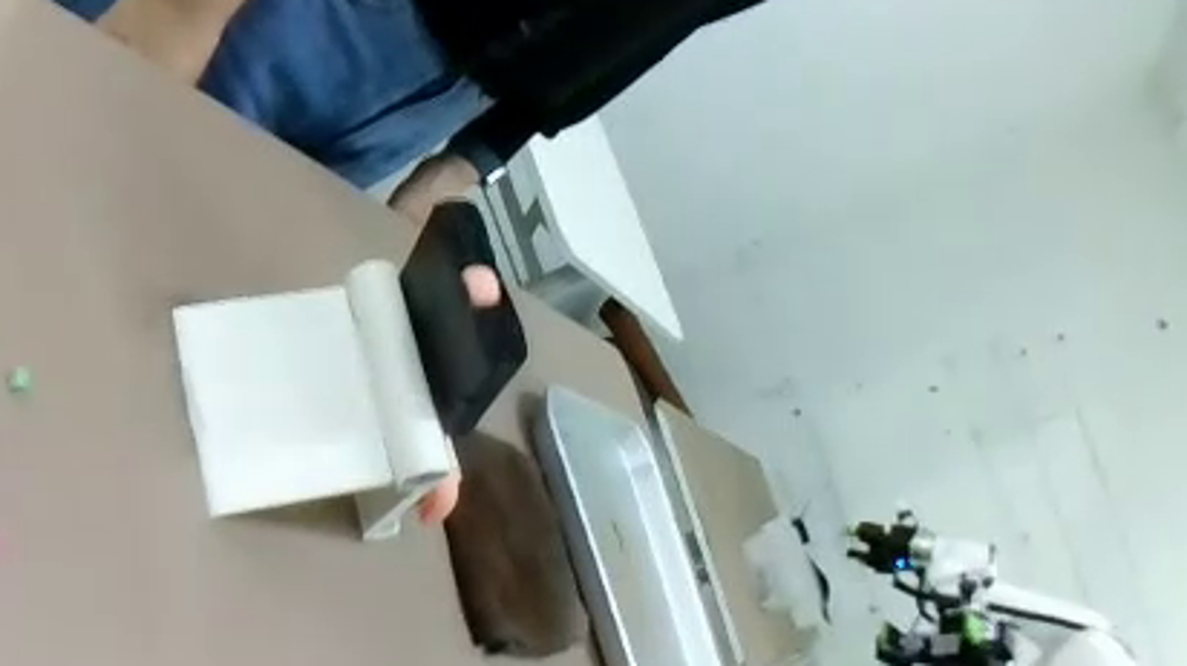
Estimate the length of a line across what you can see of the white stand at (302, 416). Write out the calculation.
True size ≈ 10.9 cm
Endpoints: (198, 443), (428, 386)
Size in pixels = √((428 - 198)² + (443 - 386)²) = 237 px
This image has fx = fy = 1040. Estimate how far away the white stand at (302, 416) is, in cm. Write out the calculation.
Depth = focal length × true size / size in pixels = 1040 × 10.9 / 237 = 47.8 cm
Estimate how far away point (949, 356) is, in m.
3.659
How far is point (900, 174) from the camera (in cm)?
372.3
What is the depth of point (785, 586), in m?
2.729
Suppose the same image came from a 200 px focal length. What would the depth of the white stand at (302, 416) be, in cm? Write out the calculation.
Depth = focal length × true size / size in pixels = 200 × 10.9 / 237 = 9.2 cm
